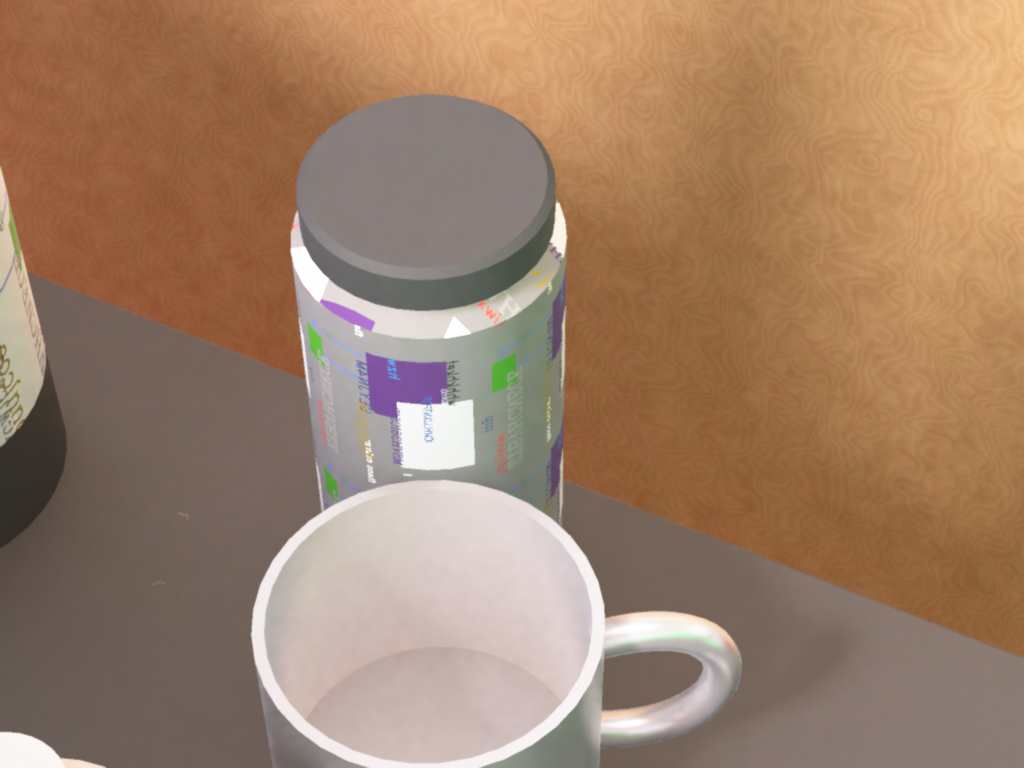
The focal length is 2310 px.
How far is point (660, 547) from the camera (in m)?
0.68
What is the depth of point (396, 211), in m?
0.55
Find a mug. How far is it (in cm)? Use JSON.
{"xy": [457, 640], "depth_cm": 64.7}
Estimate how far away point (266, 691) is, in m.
0.56
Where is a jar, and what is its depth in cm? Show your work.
Location: (432, 301)
Endpoints: (425, 479), (431, 94)
Size in the image = √((431 − 425)² + (479 − 94)²) = 385 px
True size ≈ 9.8 cm
Depth = focal length × true size ÷ size in the image = 2310 × 9.8 ÷ 385 = 58.8 cm
